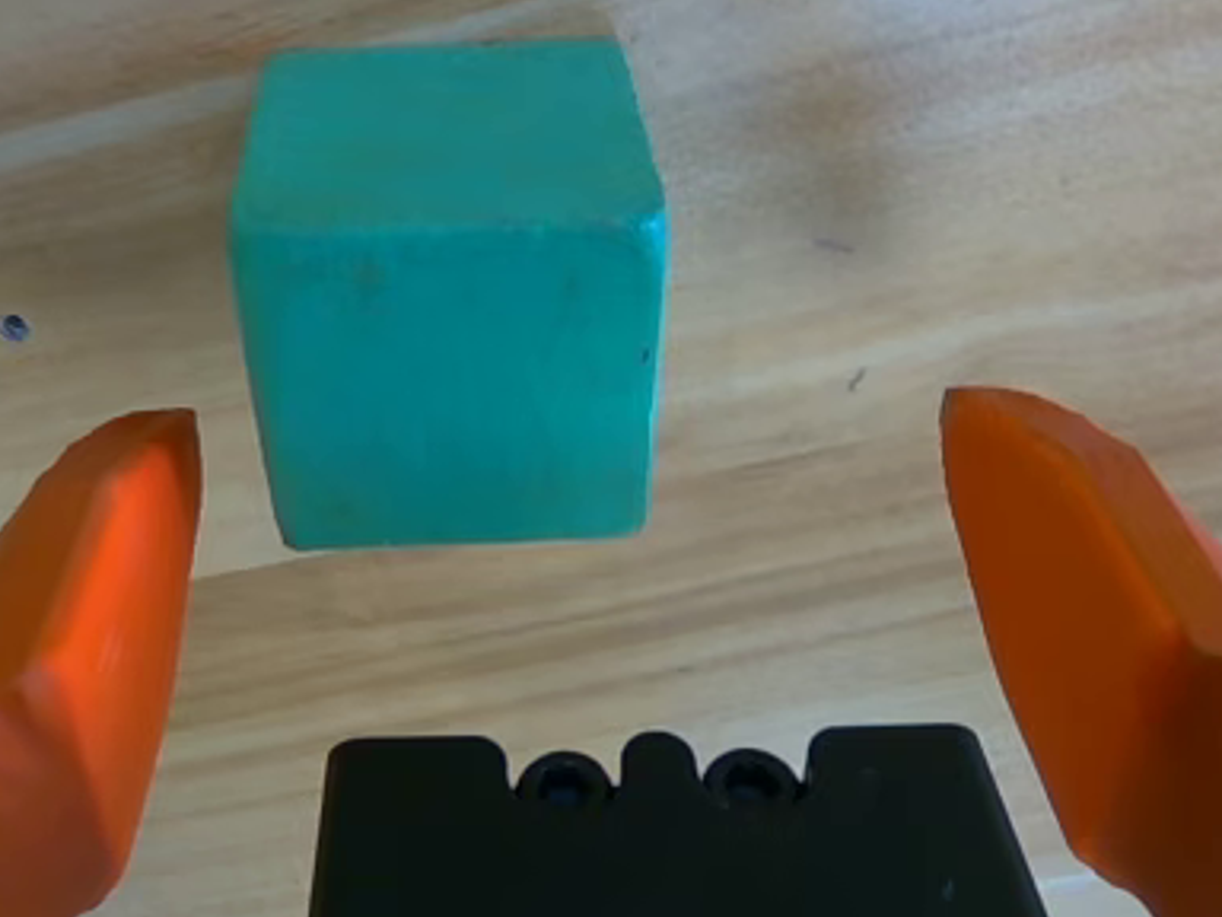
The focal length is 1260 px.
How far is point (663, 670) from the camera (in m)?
0.215
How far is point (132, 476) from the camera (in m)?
0.119
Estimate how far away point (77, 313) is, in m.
0.165
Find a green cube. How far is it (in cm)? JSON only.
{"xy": [447, 208], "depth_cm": 11.4}
